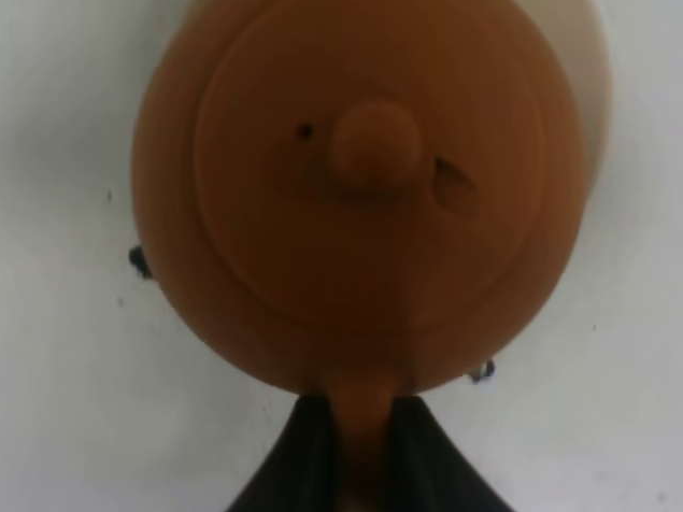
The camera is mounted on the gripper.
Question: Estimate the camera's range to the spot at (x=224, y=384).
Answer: 186 millimeters

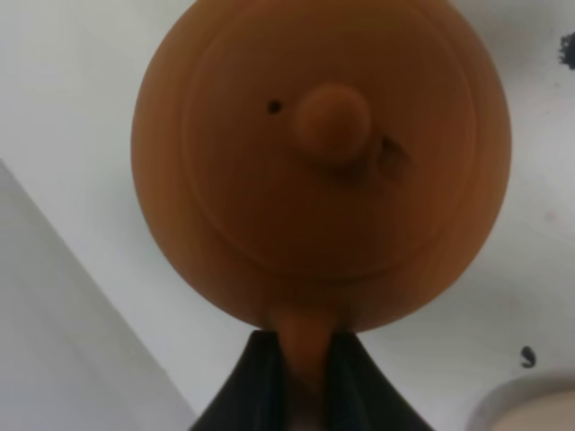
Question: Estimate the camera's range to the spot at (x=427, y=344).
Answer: 224 millimeters

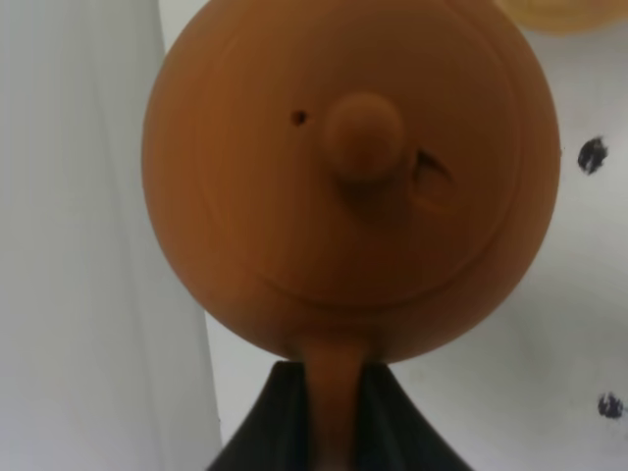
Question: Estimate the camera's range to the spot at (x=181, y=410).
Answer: 334 millimeters

